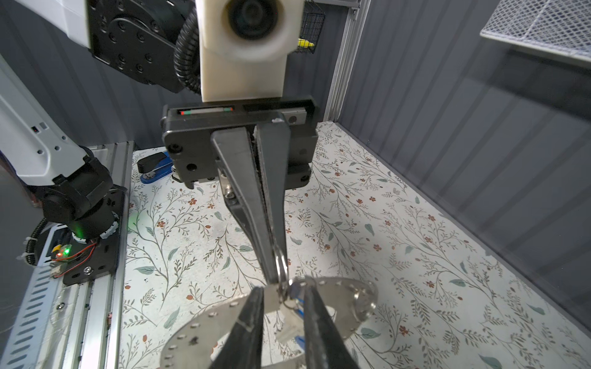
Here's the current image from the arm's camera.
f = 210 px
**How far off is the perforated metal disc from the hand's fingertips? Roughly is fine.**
42 mm.

